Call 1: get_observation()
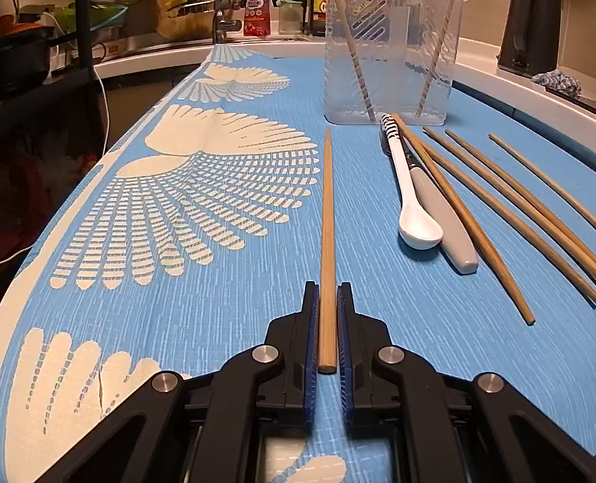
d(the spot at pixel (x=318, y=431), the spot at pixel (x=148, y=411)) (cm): 5.3
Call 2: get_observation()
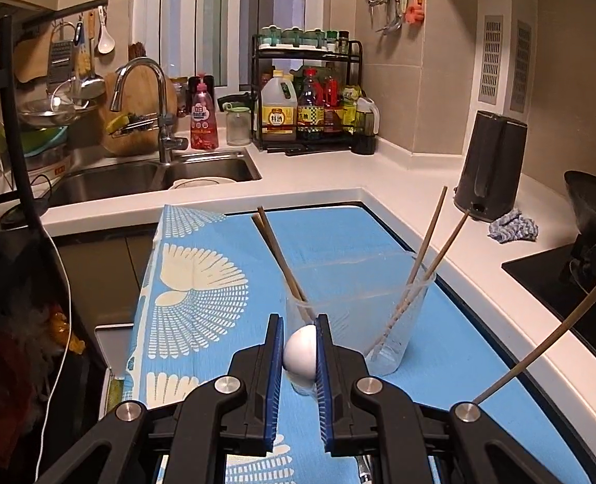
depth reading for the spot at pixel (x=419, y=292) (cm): 31.2
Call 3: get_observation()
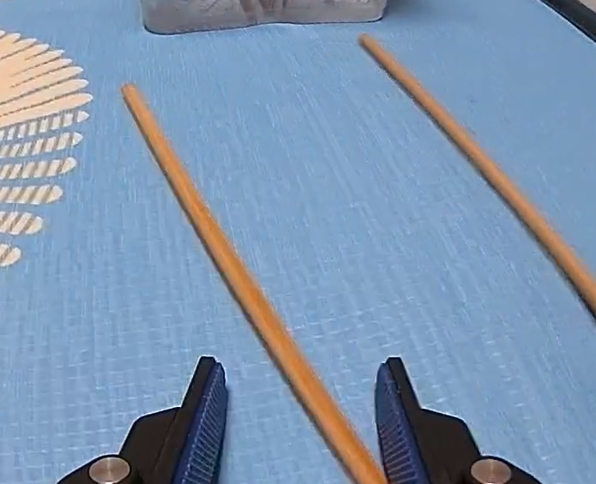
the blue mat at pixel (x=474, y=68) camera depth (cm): 25.5
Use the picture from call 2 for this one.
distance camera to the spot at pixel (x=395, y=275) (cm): 34.3
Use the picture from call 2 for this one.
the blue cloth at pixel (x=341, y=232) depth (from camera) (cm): 68.0
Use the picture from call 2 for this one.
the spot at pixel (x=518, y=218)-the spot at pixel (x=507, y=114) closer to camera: spot at pixel (x=518, y=218)
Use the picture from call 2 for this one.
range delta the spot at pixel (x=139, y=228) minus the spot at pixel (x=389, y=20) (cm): -16.7
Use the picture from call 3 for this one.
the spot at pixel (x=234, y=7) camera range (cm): 26.8
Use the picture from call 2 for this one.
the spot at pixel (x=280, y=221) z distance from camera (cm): 70.5
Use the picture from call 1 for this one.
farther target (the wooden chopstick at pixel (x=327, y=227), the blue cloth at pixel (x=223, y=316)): wooden chopstick
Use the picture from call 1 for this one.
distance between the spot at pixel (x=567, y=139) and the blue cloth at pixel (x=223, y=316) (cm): 43.7
